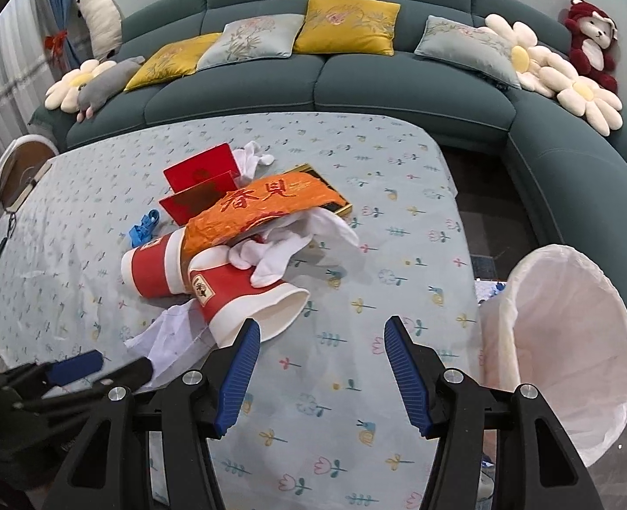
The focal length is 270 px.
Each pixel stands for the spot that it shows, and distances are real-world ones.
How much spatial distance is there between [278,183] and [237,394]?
201mm

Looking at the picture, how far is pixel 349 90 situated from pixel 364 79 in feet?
0.215

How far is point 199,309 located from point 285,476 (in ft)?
0.497

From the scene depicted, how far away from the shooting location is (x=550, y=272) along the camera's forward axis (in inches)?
9.20

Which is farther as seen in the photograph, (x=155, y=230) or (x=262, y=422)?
(x=155, y=230)

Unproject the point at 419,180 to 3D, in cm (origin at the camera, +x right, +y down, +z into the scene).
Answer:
(13.6, -9.7, 32.4)

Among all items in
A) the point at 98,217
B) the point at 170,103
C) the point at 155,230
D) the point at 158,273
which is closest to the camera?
the point at 158,273

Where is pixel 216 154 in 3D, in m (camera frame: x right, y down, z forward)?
(-0.112, -0.115, 0.284)

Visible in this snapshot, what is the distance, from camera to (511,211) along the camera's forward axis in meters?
0.866

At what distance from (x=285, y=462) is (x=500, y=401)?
0.164m

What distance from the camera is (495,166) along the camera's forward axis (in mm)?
982

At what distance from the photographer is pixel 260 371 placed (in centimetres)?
20.3

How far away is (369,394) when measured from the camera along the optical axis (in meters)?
0.186

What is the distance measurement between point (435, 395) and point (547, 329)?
0.391 m

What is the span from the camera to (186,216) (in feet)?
0.969

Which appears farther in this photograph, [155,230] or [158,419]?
[155,230]

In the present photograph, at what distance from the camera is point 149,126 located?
86.8 cm

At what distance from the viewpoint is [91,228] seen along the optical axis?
0.324 metres

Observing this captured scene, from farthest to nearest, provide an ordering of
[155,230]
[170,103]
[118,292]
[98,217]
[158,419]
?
[170,103], [98,217], [155,230], [118,292], [158,419]

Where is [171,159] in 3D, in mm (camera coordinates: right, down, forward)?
(-248, -165, 405)

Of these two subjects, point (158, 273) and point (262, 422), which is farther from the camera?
point (158, 273)

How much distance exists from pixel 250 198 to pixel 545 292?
0.378 metres

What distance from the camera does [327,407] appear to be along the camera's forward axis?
0.602ft
